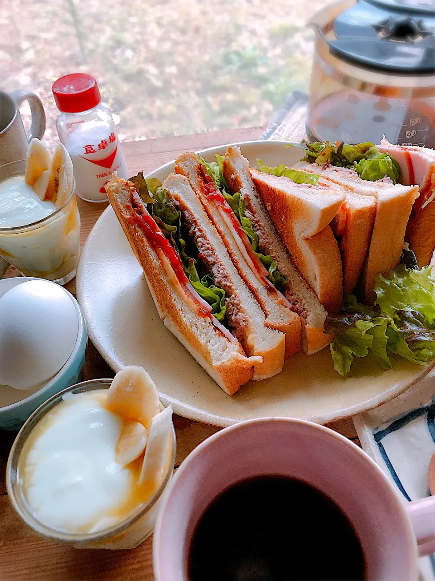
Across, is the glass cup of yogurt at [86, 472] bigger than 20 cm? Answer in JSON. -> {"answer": false}
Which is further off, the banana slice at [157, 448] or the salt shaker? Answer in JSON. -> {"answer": "salt shaker"}
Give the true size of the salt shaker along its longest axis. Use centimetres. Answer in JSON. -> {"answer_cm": 7.9}
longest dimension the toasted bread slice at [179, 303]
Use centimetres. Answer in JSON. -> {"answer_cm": 12.4}
